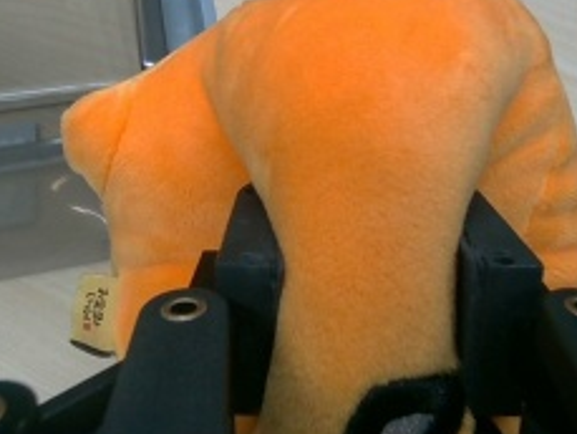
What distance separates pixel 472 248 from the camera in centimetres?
7.6

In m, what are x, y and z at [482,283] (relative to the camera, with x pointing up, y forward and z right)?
(-0.009, 0.072, 0.026)

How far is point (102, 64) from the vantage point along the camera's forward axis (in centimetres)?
35.7

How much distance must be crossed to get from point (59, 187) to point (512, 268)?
0.182 meters

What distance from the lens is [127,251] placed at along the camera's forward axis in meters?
0.107

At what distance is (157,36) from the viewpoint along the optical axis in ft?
0.687

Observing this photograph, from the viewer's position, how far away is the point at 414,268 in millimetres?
74

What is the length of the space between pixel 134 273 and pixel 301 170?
0.146 ft

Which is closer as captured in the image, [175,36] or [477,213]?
[477,213]

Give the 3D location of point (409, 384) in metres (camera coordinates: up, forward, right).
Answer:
(-0.022, 0.073, 0.016)

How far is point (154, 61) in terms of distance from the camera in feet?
0.665

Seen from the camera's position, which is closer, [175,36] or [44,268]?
[175,36]

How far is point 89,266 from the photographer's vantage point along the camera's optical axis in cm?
30.4

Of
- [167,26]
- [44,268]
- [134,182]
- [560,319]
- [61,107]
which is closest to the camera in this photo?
[560,319]

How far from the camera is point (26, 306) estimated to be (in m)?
0.295

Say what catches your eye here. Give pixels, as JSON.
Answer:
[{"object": "small cream label", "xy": [99, 311]}]

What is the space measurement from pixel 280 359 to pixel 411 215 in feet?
0.087

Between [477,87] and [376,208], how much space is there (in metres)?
0.024
